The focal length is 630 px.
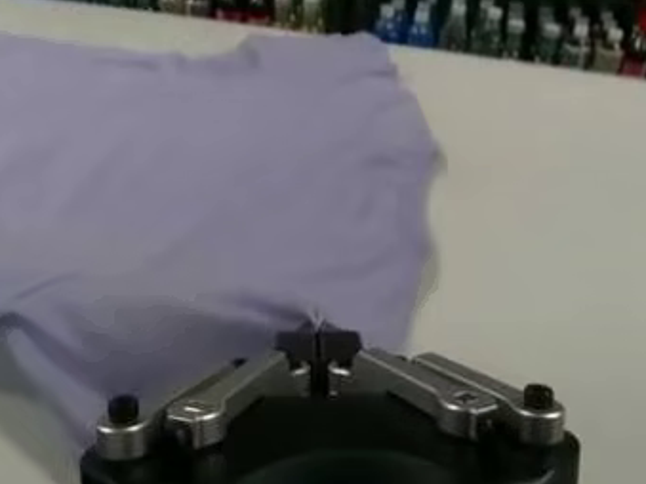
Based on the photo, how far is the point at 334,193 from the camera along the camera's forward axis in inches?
18.67

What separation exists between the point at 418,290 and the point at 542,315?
77 mm

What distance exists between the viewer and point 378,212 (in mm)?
459

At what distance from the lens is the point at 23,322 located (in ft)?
1.098

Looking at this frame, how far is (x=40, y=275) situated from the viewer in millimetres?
385

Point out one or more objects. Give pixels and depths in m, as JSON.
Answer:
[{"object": "cloth", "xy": [79, 191], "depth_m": 0.463}]

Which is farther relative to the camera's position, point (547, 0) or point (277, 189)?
point (547, 0)

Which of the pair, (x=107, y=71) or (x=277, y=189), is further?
(x=107, y=71)

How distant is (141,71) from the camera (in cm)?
62.2

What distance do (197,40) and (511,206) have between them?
40.5 centimetres

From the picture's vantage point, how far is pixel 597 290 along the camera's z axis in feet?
1.335

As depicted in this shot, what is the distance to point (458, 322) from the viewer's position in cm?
38.0

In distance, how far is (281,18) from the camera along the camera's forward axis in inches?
60.62

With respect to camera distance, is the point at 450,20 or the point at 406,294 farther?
the point at 450,20

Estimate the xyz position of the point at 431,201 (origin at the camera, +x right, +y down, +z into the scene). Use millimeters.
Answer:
(83, -31, 480)

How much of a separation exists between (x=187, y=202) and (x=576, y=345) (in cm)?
27.7

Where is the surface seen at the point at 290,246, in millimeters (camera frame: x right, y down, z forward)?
(-22, 3, 423)

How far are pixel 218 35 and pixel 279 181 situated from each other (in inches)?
12.09
